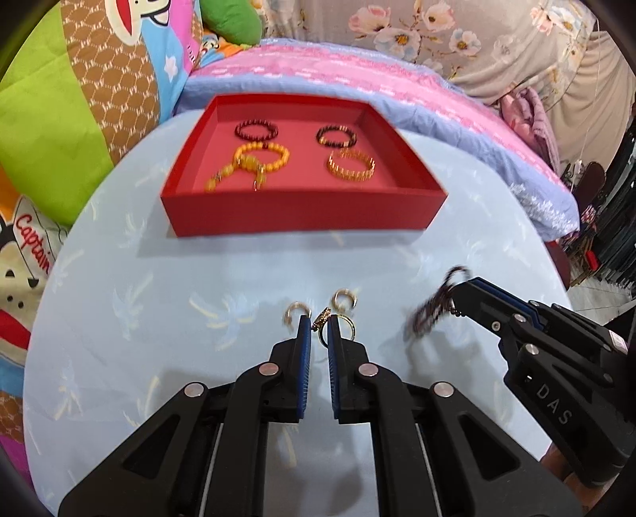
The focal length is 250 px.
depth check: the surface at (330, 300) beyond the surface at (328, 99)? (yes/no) No
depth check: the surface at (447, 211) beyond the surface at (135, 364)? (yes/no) Yes
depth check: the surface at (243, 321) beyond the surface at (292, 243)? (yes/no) No
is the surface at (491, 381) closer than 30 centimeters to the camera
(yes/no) Yes
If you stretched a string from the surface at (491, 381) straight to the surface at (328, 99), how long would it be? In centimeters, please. 40.7 centimeters
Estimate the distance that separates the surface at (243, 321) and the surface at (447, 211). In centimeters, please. 25.6 centimeters
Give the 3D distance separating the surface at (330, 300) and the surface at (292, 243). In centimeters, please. 5.7 centimeters
